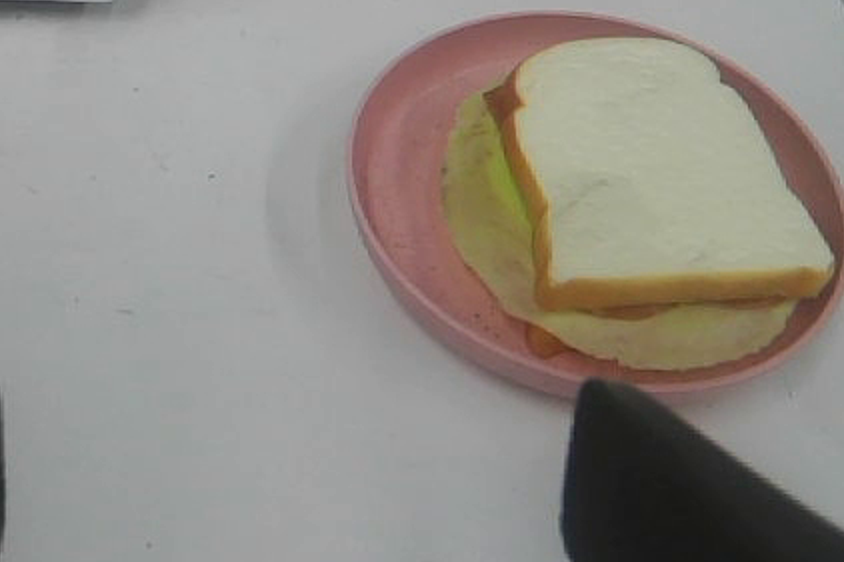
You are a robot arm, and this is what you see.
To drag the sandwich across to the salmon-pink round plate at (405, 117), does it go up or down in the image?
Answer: up
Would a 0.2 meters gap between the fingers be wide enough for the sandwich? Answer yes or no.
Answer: yes
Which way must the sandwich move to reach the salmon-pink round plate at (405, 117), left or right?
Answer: left
